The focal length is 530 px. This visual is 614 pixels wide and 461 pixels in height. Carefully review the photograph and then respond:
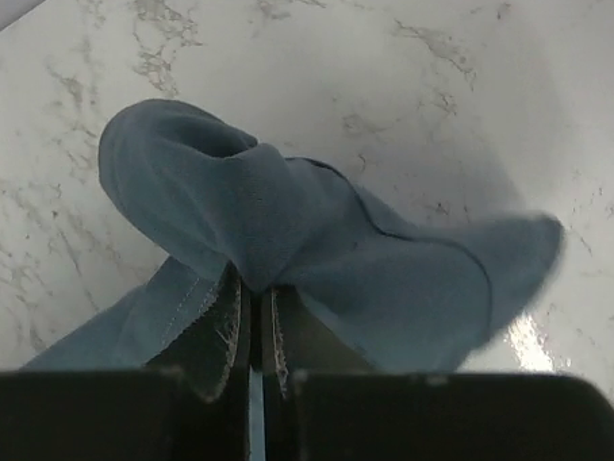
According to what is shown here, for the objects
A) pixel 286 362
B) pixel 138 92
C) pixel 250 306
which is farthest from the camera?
pixel 138 92

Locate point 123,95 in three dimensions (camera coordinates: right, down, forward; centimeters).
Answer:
(-15.7, -11.6, 43.5)

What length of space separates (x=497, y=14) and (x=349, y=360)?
365mm

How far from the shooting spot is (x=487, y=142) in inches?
15.26

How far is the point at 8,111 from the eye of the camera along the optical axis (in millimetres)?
458

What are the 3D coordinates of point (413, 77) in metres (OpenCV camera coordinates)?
(0.078, -0.113, 0.392)

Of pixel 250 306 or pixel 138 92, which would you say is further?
pixel 138 92

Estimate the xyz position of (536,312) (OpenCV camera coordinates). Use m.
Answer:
(0.164, 0.059, 0.395)

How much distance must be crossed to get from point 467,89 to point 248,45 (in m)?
0.17

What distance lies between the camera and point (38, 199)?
1.512 ft

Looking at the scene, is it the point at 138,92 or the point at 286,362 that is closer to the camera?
the point at 286,362

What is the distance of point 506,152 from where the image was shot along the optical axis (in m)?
0.39

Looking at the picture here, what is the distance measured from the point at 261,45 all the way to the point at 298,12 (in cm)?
3.7

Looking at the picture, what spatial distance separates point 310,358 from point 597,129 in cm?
36.4

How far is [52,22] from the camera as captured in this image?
44.0 cm

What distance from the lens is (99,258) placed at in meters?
0.46

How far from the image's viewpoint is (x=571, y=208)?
38.3 centimetres

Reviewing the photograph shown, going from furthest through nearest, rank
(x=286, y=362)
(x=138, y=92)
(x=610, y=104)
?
(x=138, y=92), (x=610, y=104), (x=286, y=362)

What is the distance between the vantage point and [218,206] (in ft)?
0.51

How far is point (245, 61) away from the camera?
41.3cm

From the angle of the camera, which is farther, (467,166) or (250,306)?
(467,166)

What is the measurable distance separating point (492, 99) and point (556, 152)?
5.7cm

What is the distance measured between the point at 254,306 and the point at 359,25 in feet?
1.10
